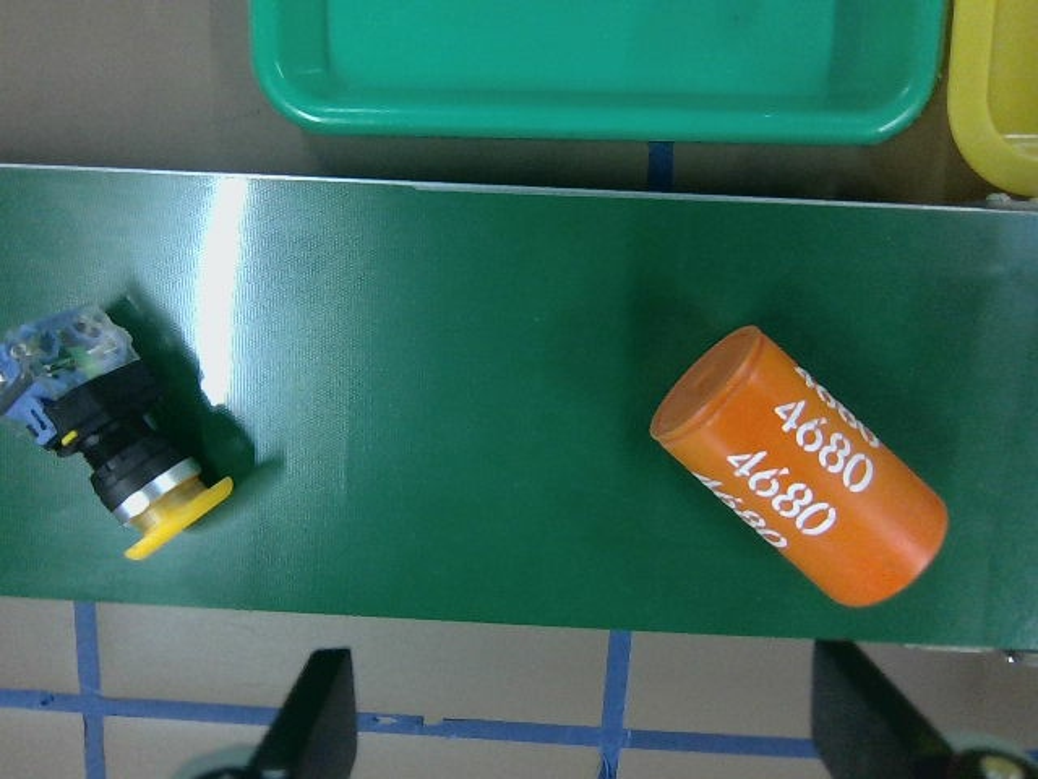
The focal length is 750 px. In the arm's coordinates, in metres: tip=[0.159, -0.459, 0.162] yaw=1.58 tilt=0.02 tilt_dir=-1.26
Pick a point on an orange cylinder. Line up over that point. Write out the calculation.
Orange cylinder: at (758, 430)
Going straight down, the gripper lands at: (564, 522)
Offset right in the picture: about 0.051 m
Offset up in the picture: about 0.040 m
Picture right, in the arm's axes = (cos(yaw), sin(yaw)) = (cos(1.58), sin(1.58)) = (-0.009, 1.000)
Picture up, in the arm's axes = (-sin(yaw), cos(yaw)) = (-1.000, -0.009)
Move = offset right * picture right + offset up * picture up = 0.051 * (-0.009, 1.000) + 0.040 * (-1.000, -0.009) = (-0.040, 0.051) m
New position = tip + move = (0.159, -0.459) + (-0.040, 0.051) = (0.119, -0.408) m
Length of the move = sqrt((-0.040)^2 + 0.051^2) = 0.065 m
Lined up before moving (within 0.02 m)? 0.065 >= 0.02, so no
